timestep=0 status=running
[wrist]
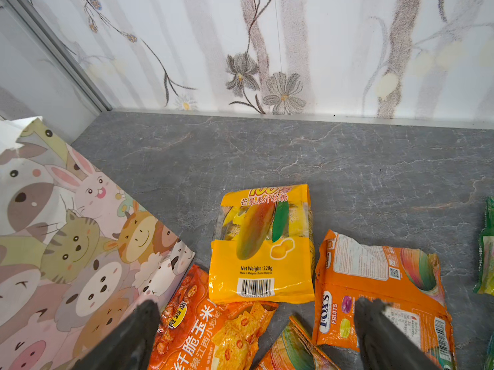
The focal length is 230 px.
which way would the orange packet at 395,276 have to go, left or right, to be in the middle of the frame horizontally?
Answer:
left
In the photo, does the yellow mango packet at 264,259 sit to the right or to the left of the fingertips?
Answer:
right
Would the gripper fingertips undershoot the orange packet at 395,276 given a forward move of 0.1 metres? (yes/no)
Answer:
yes
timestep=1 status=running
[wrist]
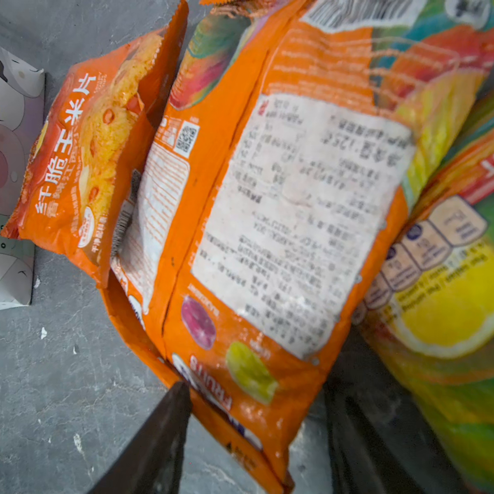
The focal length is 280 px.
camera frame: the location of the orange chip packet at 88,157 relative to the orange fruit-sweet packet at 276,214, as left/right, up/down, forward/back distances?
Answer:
left by 0.095 metres / up by 0.034 metres / forward by 0.072 metres
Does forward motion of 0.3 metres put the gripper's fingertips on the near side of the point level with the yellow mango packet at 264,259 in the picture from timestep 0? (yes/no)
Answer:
no
